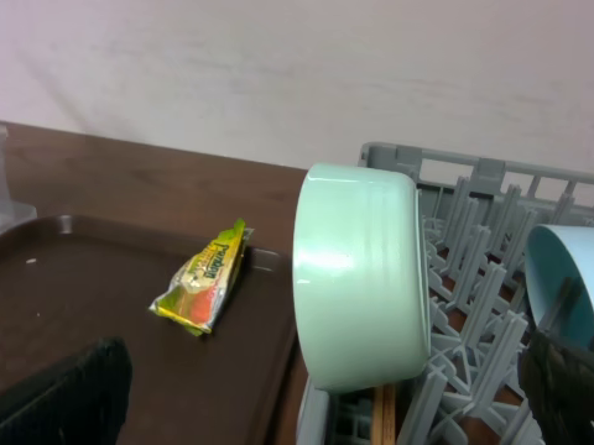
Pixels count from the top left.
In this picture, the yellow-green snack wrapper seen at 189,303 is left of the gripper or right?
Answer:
left
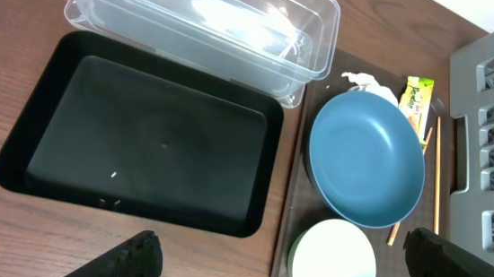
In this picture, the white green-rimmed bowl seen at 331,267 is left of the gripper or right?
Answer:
right
